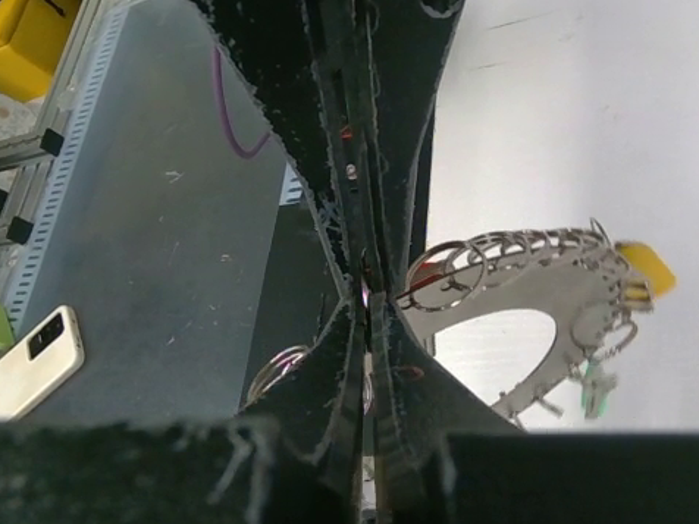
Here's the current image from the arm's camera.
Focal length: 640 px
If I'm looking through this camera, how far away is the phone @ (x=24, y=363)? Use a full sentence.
From where the picture was taken, the phone @ (x=24, y=363) is about 26.4 inches away.

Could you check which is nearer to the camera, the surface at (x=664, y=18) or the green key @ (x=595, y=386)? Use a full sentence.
Of the surface at (x=664, y=18) and the green key @ (x=595, y=386), the camera is closer to the green key @ (x=595, y=386).

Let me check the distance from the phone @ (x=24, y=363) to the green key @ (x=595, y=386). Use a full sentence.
The distance of the phone @ (x=24, y=363) from the green key @ (x=595, y=386) is about 22.2 inches.

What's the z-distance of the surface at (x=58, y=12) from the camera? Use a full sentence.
The camera's distance to the surface at (x=58, y=12) comes out to 86.8 inches.

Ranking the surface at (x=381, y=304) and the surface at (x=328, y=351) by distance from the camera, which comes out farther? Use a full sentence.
Between the surface at (x=381, y=304) and the surface at (x=328, y=351), the one lying at greater depth is the surface at (x=381, y=304).

